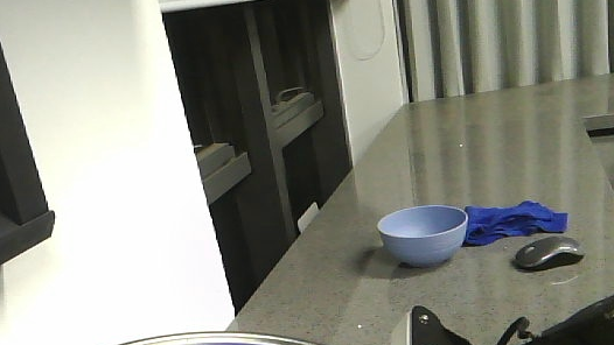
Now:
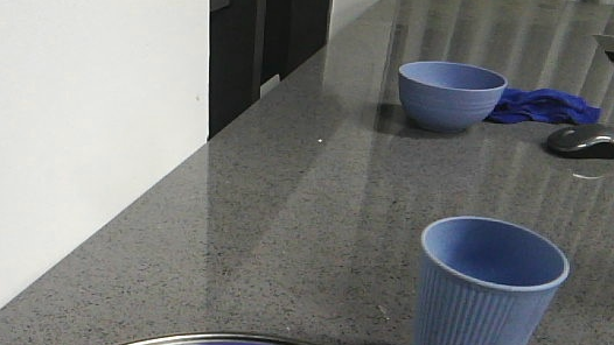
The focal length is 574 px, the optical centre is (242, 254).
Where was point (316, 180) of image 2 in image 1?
[319, 337]
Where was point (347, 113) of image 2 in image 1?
[347, 264]
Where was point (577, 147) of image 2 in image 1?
[540, 260]
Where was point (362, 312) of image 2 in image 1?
out of view
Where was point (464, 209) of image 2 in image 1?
hidden
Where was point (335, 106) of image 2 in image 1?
[338, 258]
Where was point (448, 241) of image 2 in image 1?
out of view
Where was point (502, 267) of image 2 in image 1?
out of view
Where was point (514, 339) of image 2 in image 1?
out of view
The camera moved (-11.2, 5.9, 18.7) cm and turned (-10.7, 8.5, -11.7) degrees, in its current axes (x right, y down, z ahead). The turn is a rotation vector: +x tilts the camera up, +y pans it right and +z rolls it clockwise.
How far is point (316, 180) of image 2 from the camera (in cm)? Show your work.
In image 1: (319, 337)
Lens distortion: small
Without the rotation = (319, 337) rotated by (10.7, -8.5, 11.7) degrees = (226, 235)
Shift in x = 226 - 316 = -90 px
Pixels from centre = 226 - 242 = -16 px
Depth = (focal length × move right - pixels from centre × move ahead) / shift = (574 × (-11.2) - (-16) × 18.7) / (-90) = (-6428.8 - (-299.2)) / (-90) = -6129.6 / (-90) = 68.1 cm
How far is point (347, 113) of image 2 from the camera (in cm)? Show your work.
In image 1: (347, 264)
Lens distortion: small
Without the rotation = (347, 264) rotated by (10.7, -8.5, 11.7) degrees = (269, 170)
Shift in x = 269 - 347 = -78 px
Pixels from centre = 269 - 242 = 27 px
Depth = (focal length × move right - pixels from centre × move ahead) / shift = (574 × (-11.2) - 27 × 18.7) / (-78) = (-6428.8 - 504.9) / (-78) = -6933.7 / (-78) = 88.9 cm
